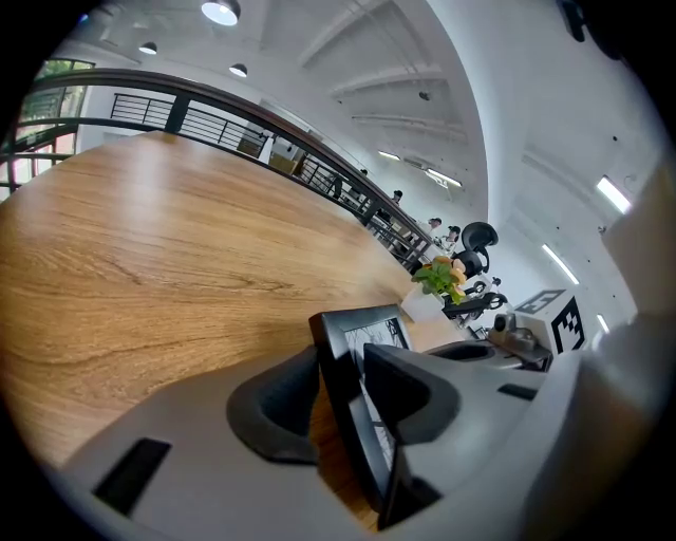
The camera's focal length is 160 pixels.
What's the depth of the surface at <424, 252> in this frame? Use a full sentence.
Answer: The camera is separated from the surface at <424, 252> by 2.06 metres.
For this photo, is the surface at <346, 351> or the surface at <414, 230> closer to the camera? Use a full sentence.
Answer: In the depth comparison of the surface at <346, 351> and the surface at <414, 230>, the closer one is the surface at <346, 351>.
Give me the direct distance from the surface at <263, 276> to the surface at <465, 159>. Use a full sentence.
Answer: A straight line from the surface at <263, 276> to the surface at <465, 159> would be 4.81 metres long.
Looking at this photo, is the surface at <429, 157> or the surface at <263, 276> farther from where the picture was taken? Use a full sentence.
Answer: Of the surface at <429, 157> and the surface at <263, 276>, the more distant from the viewpoint is the surface at <429, 157>.
Q: distance between the surface at <346, 351> and the surface at <424, 252>? Use a full sentence.
Answer: The Euclidean distance from the surface at <346, 351> to the surface at <424, 252> measures 2.31 metres.
Depth check: which is nearer the camera, the surface at <242, 163> or the surface at <465, 159>? Use a full sentence.
Answer: Looking at the surface at <242, 163> and the surface at <465, 159>, the camera sits closer to the surface at <242, 163>.
What is the distance between the surface at <429, 157> and the surface at <414, 230>, measured point to point? Use a full sentence.
Answer: The vector from the surface at <429, 157> to the surface at <414, 230> has a length of 3.97 metres.
